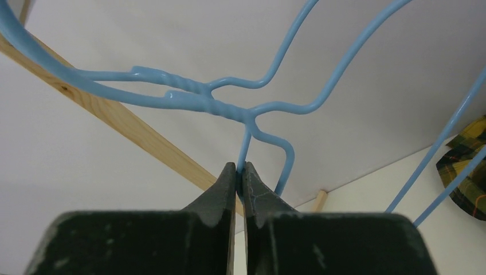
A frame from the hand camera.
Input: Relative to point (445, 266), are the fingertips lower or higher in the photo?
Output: higher
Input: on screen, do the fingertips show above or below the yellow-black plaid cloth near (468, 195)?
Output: above
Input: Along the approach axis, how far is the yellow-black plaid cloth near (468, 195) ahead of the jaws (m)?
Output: 0.082
